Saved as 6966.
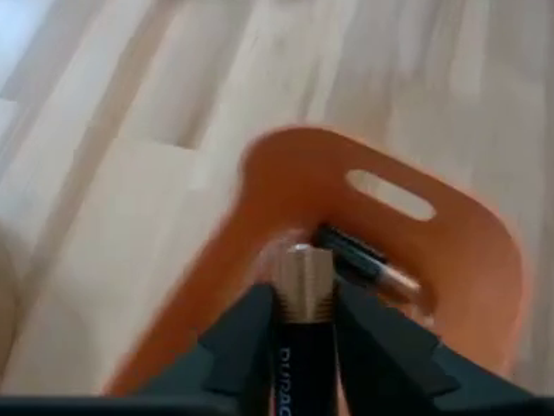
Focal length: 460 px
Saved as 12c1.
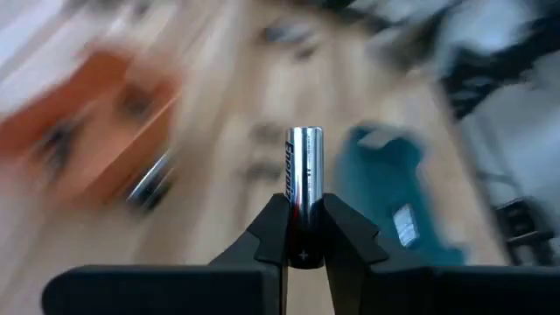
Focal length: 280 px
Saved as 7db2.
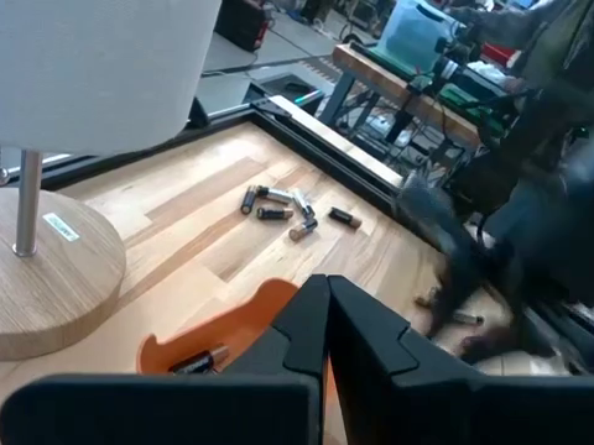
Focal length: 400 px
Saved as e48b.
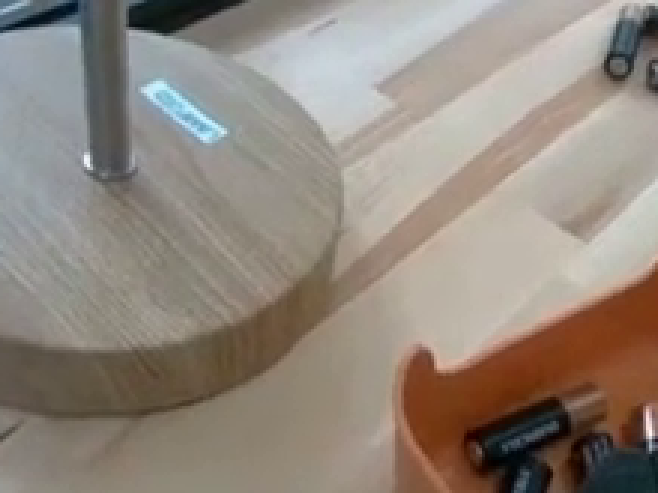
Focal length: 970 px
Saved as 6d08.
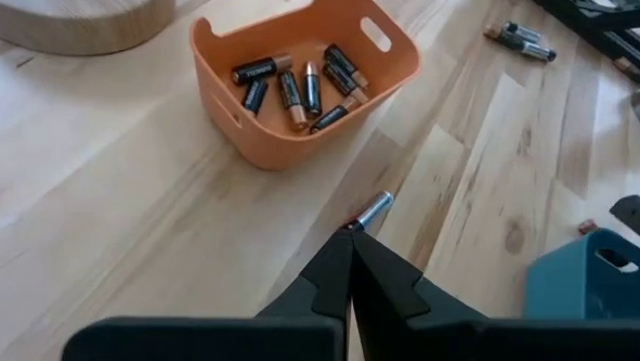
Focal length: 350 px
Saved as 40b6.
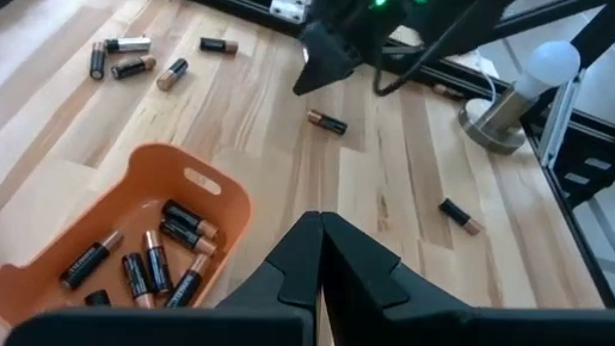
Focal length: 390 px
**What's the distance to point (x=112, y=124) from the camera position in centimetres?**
36.0 centimetres

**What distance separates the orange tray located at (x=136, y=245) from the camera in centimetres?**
29.1 centimetres

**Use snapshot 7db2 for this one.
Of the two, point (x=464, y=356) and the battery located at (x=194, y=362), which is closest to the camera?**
Point (x=464, y=356)

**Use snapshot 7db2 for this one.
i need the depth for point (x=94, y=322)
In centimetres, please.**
29.2 centimetres

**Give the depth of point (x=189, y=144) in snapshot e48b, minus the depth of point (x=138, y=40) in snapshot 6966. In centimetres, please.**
6.7 centimetres

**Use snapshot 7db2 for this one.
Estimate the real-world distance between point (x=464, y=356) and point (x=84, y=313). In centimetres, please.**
25.0 centimetres

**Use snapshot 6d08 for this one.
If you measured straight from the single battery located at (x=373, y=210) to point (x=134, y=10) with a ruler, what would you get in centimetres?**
21.1 centimetres

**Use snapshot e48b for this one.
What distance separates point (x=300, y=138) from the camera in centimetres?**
34.0 centimetres

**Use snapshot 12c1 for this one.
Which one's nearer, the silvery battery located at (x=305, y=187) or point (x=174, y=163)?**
The silvery battery located at (x=305, y=187)

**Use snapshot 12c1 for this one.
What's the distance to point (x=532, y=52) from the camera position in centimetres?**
58.2 centimetres

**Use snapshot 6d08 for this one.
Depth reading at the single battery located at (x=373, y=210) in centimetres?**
25.2 centimetres

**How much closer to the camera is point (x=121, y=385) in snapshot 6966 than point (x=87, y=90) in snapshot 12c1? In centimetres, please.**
13.3 centimetres

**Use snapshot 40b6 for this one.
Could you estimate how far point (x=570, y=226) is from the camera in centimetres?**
50.8 centimetres

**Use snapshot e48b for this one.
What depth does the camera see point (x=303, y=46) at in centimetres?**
43.3 centimetres

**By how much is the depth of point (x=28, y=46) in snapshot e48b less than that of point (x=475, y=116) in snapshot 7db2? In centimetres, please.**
125.6 centimetres

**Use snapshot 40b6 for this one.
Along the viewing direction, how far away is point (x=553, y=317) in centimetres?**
3.7 centimetres

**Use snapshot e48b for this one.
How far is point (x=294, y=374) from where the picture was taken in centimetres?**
31.4 centimetres

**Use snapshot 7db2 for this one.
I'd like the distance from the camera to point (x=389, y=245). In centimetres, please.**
58.5 centimetres

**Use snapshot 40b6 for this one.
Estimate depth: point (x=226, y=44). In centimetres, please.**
48.8 centimetres

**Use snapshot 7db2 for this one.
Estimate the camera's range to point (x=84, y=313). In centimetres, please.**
27.3 centimetres

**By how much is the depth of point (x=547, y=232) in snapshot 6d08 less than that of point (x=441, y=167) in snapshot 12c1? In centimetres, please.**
9.4 centimetres

